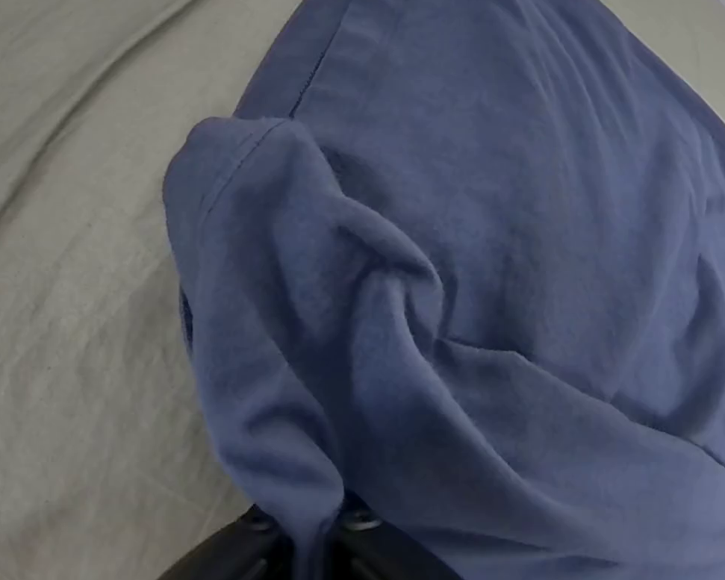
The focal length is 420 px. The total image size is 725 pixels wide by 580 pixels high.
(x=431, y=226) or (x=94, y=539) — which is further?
(x=431, y=226)

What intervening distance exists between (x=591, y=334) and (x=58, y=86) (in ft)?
0.696

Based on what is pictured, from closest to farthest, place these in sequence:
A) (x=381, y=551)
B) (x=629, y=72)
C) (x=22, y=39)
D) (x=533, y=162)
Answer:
(x=381, y=551) → (x=22, y=39) → (x=533, y=162) → (x=629, y=72)

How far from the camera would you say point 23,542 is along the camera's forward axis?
74 millimetres

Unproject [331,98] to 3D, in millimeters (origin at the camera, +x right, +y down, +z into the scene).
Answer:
(-9, -64, 133)

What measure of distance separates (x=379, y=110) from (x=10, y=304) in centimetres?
12.9

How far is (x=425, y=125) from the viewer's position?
0.145 m

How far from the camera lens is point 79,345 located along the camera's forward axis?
0.091 meters

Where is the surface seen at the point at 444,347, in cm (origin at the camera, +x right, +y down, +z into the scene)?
(2.8, 1.9, 14.0)

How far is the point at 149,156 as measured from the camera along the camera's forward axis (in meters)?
0.106

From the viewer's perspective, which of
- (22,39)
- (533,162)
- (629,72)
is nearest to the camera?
(22,39)

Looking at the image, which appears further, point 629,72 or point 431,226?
point 629,72

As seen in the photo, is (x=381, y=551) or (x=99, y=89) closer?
(x=381, y=551)

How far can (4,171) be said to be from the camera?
0.089 meters

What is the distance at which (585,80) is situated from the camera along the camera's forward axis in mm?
188

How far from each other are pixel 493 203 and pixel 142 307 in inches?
4.77

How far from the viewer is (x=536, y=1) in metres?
0.188

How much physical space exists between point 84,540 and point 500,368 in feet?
0.462

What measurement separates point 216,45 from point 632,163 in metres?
0.201

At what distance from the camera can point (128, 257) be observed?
9.9 cm

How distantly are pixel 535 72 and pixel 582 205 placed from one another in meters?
0.063

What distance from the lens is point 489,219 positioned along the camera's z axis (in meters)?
0.149

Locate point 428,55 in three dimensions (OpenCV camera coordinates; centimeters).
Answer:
(2.8, -9.3, 15.3)
